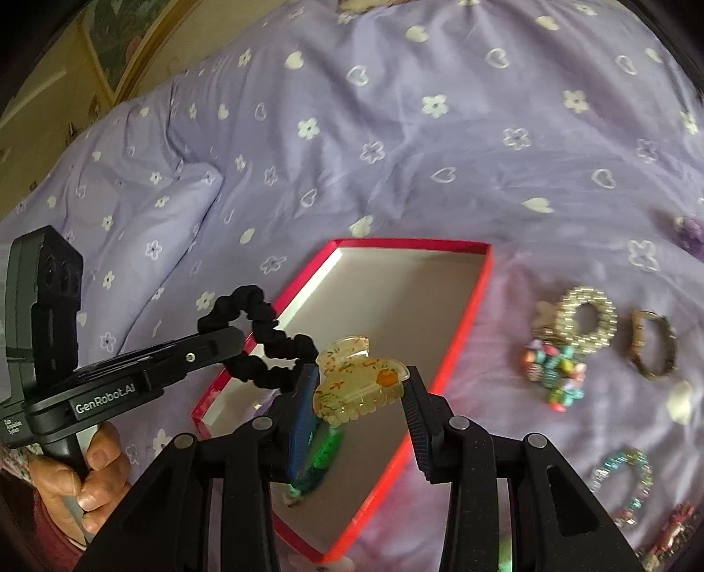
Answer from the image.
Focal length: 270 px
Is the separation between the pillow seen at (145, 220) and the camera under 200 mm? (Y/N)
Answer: N
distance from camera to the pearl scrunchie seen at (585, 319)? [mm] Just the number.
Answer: 162
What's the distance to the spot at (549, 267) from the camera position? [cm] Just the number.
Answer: 20
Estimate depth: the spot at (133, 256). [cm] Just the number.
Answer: 47
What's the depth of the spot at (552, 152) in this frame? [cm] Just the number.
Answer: 27
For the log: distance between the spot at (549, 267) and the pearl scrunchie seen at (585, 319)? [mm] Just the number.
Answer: 63
